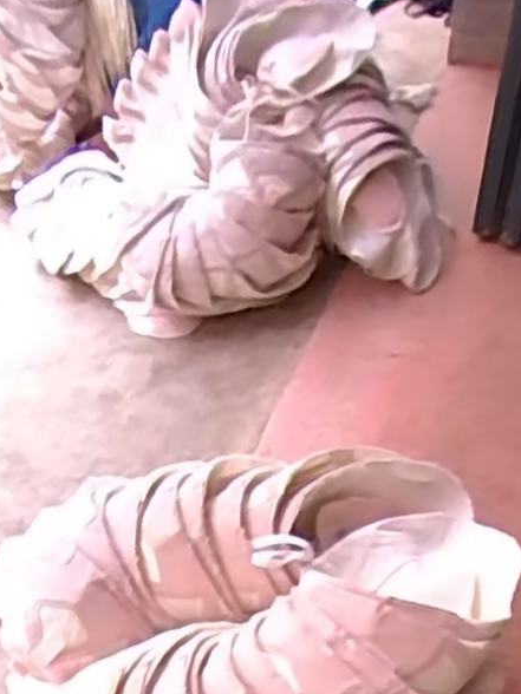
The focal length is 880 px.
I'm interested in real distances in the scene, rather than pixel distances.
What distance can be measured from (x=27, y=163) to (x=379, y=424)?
35.80 inches

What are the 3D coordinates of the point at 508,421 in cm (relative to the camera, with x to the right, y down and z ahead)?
(34.3, 10.5, 121.9)

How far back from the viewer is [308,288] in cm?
145.9

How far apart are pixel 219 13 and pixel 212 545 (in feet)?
3.19

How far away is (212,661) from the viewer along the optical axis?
694 millimetres

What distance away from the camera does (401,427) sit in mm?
1251

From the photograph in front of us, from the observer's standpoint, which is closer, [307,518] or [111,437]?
[307,518]

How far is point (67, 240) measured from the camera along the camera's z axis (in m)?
1.52

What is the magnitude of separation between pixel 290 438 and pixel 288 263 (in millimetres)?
284

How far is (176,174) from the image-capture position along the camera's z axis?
4.822 feet

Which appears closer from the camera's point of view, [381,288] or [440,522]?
[440,522]

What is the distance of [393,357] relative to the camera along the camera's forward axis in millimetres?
1354

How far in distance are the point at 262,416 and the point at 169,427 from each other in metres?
0.14

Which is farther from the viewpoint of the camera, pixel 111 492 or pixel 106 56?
pixel 106 56

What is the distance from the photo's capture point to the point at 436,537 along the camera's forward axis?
0.86 m

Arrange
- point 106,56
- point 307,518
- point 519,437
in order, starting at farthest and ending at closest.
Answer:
point 106,56, point 519,437, point 307,518

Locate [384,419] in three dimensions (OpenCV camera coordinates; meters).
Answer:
(0.179, 0.106, 1.268)

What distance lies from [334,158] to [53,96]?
21.55 inches

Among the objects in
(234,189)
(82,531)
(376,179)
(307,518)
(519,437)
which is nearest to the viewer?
(82,531)

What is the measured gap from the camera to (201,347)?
143.8 cm

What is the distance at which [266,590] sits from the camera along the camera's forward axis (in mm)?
782

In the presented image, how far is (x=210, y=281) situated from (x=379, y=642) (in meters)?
0.79

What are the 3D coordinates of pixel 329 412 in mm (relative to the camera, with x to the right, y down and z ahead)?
(100, 97, 1277)
